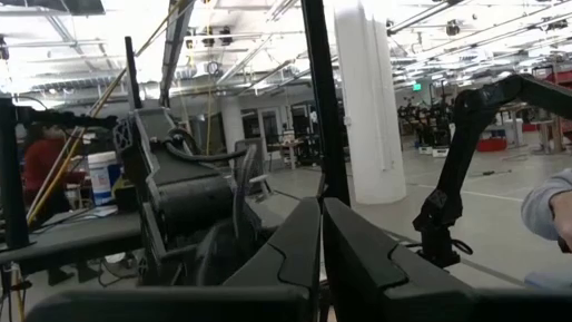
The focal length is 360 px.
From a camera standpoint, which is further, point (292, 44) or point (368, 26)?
point (292, 44)

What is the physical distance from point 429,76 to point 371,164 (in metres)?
2.21

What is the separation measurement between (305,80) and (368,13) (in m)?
1.68

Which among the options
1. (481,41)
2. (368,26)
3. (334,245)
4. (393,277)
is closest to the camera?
(393,277)

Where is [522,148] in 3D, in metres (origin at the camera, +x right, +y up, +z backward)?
(3.656, 0.190, -5.498)

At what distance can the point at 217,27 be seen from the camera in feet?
15.92

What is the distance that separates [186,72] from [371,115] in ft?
9.04

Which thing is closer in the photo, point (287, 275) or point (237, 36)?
point (287, 275)

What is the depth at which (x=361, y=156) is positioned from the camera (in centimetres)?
370.2

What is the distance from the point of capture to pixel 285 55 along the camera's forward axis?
5014mm

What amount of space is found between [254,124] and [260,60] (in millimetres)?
895

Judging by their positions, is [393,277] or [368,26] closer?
[393,277]

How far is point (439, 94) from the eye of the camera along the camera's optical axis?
509.8 centimetres

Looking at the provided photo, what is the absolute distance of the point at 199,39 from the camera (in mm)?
4853

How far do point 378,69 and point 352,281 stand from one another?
3.74m

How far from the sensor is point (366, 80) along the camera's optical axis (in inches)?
140.05

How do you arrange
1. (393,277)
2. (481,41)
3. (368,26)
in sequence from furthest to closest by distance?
(481,41)
(368,26)
(393,277)

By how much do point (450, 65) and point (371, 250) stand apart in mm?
5639

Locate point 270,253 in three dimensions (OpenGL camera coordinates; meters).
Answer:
(-0.003, -0.018, -0.071)

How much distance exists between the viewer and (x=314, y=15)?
665mm

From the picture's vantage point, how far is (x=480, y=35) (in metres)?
4.87

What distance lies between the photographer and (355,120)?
144.74 inches

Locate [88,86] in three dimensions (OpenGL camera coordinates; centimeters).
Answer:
(-257.6, 97.4, -466.1)
